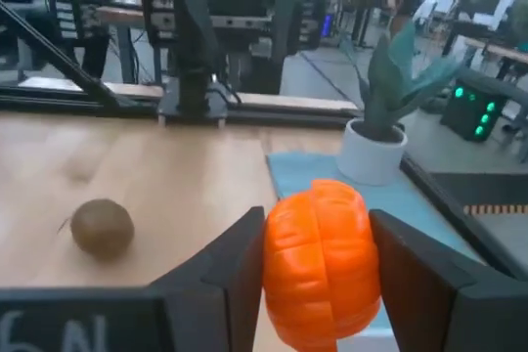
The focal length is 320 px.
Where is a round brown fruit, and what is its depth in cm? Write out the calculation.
Pixel: (101, 223)
Edge pixels: (76, 211), (127, 245)
Size in pixels = √((127 - 76)² + (245 - 211)²) = 61 px
Physical size ≈ 5.8 cm
Depth = focal length × physical size / size in pixels = 320 × 5.8 / 61 = 30.4 cm
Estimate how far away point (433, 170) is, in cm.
243.3
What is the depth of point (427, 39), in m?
4.00
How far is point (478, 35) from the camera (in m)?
3.33
